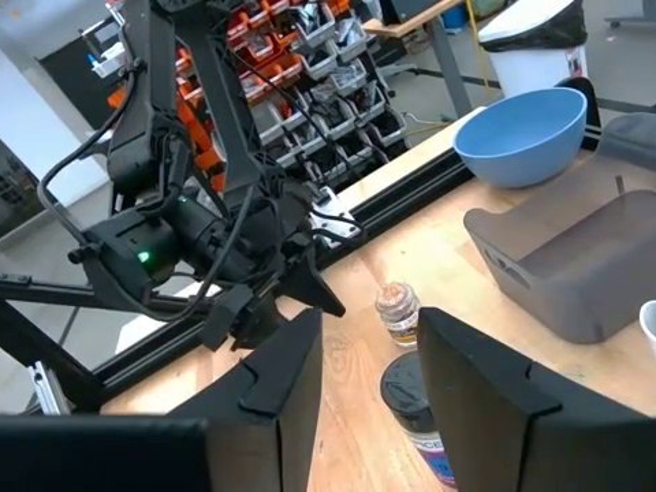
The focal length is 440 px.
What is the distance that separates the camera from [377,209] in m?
0.638

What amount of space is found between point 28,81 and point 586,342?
530.6 cm

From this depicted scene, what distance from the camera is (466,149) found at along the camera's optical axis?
558mm

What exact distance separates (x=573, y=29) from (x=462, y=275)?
1.847 meters

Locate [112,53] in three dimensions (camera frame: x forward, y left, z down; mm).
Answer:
(2213, 1087, -970)

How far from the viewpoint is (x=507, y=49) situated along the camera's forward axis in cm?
183.7

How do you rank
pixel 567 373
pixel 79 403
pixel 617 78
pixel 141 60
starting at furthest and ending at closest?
pixel 617 78
pixel 79 403
pixel 141 60
pixel 567 373

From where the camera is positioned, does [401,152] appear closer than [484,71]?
Yes

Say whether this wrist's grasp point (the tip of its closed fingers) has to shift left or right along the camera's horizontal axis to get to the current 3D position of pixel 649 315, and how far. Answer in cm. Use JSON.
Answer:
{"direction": "right", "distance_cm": 17.7}

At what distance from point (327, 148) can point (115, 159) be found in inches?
72.76

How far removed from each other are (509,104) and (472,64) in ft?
9.974

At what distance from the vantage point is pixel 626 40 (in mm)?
2532

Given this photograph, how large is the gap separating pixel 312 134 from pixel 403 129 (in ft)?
1.556

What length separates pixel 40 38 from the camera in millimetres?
4126

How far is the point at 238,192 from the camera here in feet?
1.690

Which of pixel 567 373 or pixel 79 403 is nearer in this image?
pixel 567 373

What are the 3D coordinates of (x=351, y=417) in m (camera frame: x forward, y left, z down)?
(0.397, -0.022, 0.155)

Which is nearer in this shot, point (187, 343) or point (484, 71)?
point (187, 343)

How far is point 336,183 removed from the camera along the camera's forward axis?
7.427 feet

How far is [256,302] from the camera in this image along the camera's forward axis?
0.360 meters

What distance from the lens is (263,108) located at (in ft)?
6.902

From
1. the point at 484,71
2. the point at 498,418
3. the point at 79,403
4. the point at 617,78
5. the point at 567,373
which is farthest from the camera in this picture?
the point at 484,71

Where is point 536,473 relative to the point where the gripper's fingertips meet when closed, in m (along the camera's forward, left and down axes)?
(-0.052, -0.017, 0.010)

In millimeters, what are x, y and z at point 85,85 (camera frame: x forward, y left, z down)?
(3886, 2152, -1425)

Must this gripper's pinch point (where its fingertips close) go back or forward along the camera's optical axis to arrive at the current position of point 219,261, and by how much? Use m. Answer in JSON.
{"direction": "forward", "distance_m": 0.282}

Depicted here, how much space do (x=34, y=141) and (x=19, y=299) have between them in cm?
491.9

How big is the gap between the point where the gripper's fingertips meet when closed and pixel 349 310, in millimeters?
409
